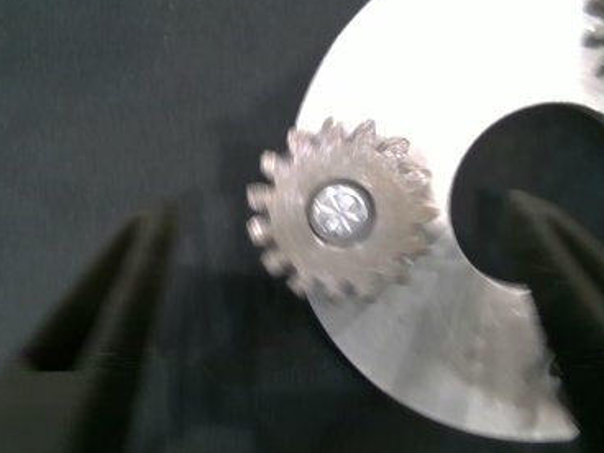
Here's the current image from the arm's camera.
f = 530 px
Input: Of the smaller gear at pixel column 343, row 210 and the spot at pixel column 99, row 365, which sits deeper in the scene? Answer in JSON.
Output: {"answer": "smaller gear at pixel column 343, row 210"}
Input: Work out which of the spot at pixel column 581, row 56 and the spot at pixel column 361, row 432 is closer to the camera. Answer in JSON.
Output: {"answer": "spot at pixel column 581, row 56"}
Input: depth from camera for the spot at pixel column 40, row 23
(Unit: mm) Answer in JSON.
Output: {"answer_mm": 152}
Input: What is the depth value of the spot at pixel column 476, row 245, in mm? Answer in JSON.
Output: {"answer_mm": 150}
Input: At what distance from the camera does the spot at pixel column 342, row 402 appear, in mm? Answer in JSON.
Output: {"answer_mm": 162}
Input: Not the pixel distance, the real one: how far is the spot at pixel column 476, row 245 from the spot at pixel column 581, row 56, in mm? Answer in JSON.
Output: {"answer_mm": 54}
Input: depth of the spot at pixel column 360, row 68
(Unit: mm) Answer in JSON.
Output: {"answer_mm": 139}
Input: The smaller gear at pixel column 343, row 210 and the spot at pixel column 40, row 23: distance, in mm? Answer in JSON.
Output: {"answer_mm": 106}
